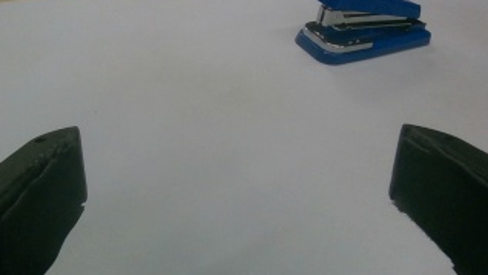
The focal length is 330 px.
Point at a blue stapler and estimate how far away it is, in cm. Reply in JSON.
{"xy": [367, 26], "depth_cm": 30.5}
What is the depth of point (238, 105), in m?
0.25
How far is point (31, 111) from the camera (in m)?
0.23
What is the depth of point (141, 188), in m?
0.19
